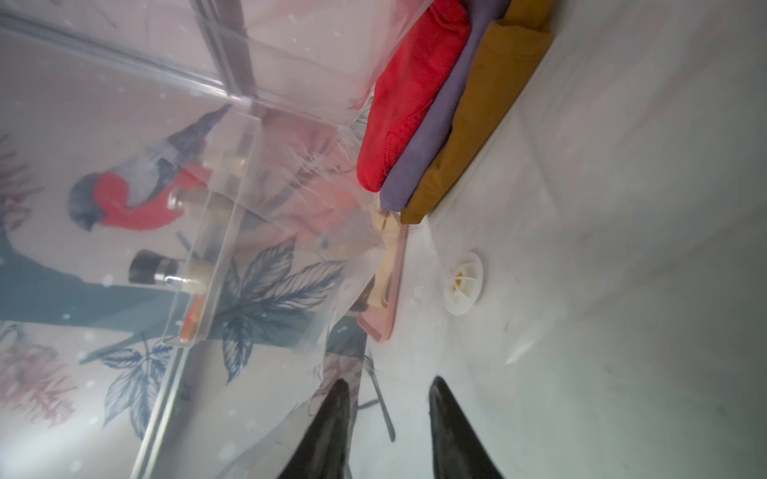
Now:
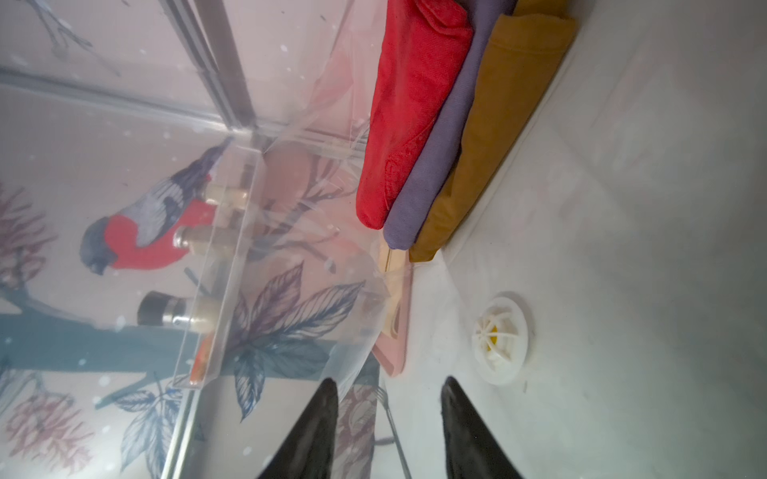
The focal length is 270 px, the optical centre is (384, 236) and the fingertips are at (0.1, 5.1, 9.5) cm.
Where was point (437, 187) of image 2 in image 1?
[428, 159]
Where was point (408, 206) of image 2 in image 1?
[403, 174]
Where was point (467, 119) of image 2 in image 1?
[458, 104]
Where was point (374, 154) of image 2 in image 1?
[376, 126]
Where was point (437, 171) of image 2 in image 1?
[430, 146]
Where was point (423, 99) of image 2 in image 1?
[424, 82]
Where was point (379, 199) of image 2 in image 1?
[378, 165]
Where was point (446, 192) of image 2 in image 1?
[436, 164]
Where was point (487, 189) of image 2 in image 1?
[468, 167]
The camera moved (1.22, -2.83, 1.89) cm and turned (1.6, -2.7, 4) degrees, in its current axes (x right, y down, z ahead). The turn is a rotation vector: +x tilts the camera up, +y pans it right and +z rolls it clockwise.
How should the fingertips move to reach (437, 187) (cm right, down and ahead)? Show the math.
Match in image 1: (428, 159)
Lens distortion: small, but non-square pixels can throw off triangulation
Depth by eye: about 26.3 cm
Right of the camera: about 5.1 cm
Down from the camera: about -4.5 cm
Offset = (right, down, depth) - fingertips = (5.1, -4.5, 26.3) - (0.1, 5.1, 9.5) = (5.0, -9.6, 16.8) cm
Between the fingers? no
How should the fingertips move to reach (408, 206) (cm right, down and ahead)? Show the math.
Match in image 1: (403, 174)
Lens distortion: small, but non-square pixels can throw off triangulation
Depth by eye: about 28.7 cm
Right of the camera: about 2.5 cm
Down from the camera: about -2.9 cm
Offset = (right, down, depth) - fingertips = (2.5, -2.9, 28.7) - (0.1, 5.1, 9.5) = (2.4, -8.0, 19.2) cm
Between the fingers? no
